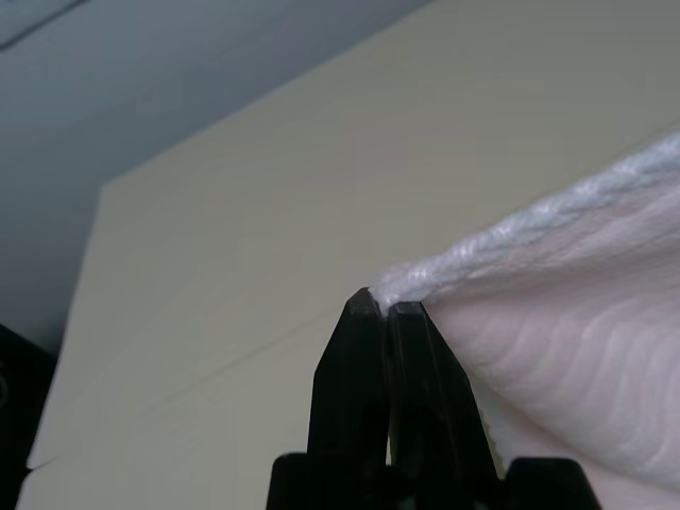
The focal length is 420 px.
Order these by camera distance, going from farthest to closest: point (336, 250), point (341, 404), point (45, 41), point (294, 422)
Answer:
1. point (45, 41)
2. point (336, 250)
3. point (294, 422)
4. point (341, 404)

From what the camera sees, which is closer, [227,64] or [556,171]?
[556,171]

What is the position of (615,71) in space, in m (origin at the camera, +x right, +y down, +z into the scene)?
(0.296, -0.204, 0.447)

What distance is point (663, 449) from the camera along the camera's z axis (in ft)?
0.638

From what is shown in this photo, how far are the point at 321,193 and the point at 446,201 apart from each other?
161 mm

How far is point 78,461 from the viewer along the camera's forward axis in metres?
0.368

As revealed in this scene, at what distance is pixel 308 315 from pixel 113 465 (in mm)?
207

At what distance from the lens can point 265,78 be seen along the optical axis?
83.0cm

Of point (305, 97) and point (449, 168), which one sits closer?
point (449, 168)

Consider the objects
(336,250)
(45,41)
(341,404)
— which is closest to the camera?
(341,404)

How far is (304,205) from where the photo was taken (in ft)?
1.655

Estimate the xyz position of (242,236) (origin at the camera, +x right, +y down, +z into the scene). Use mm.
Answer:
(-120, -29, 511)

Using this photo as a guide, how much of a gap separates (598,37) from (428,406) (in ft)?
1.968

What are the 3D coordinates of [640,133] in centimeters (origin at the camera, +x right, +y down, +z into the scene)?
(27.1, -11.6, 37.7)

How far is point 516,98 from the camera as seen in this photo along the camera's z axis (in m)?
0.483

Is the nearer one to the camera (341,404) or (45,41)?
(341,404)

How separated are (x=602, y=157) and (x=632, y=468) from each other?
27.8 cm

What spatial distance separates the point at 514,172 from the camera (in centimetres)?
40.5

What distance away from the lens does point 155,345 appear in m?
0.434

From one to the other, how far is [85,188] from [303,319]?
0.806 m

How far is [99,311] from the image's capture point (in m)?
0.519

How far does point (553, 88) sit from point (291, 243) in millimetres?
343

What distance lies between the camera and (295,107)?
2.385ft
